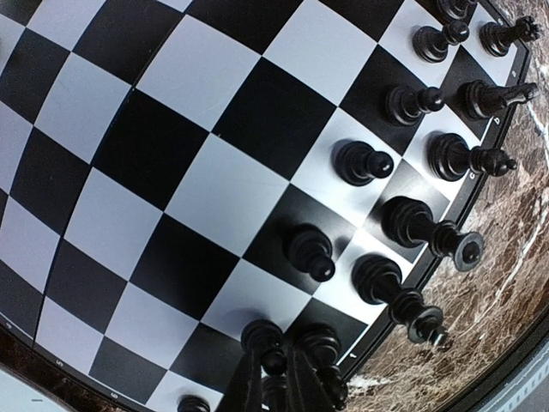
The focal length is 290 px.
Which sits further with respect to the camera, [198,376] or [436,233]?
[198,376]

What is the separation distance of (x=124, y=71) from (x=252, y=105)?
0.155 ft

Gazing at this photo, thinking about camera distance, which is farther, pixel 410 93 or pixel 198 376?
pixel 198 376

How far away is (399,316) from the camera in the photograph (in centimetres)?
8.2

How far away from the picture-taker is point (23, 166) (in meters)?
0.088

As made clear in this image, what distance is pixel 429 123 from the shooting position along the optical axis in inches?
3.97

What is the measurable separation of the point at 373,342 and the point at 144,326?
0.099m

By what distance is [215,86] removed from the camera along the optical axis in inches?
3.60

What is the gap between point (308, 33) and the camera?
0.091 m

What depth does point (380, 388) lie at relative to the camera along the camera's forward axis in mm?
145

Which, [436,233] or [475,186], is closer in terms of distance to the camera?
[436,233]

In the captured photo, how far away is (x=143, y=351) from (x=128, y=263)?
0.041 m

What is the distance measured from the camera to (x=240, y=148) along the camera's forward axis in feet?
0.315

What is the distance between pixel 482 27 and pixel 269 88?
0.357ft

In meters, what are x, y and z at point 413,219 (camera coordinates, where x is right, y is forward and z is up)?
(0.052, 0.096, -0.004)

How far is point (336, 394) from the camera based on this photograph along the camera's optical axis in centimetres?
7.9

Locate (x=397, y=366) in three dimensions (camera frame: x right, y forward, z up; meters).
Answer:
(0.076, 0.142, -0.092)

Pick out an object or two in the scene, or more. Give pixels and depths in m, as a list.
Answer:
- board [171, 172]: 0.095 m
